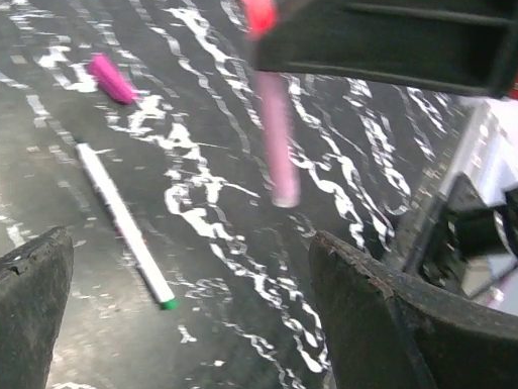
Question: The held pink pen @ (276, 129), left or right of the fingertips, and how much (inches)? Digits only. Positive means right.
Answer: 1.4

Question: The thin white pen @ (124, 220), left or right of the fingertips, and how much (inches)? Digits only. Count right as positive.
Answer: -1.8

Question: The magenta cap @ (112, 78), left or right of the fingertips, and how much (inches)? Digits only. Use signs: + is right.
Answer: -2.3

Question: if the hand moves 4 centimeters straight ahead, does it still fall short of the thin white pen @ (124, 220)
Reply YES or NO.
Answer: YES

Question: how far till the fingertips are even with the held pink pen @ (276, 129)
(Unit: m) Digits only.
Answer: 0.051

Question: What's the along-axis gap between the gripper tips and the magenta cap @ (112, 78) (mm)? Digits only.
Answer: 181

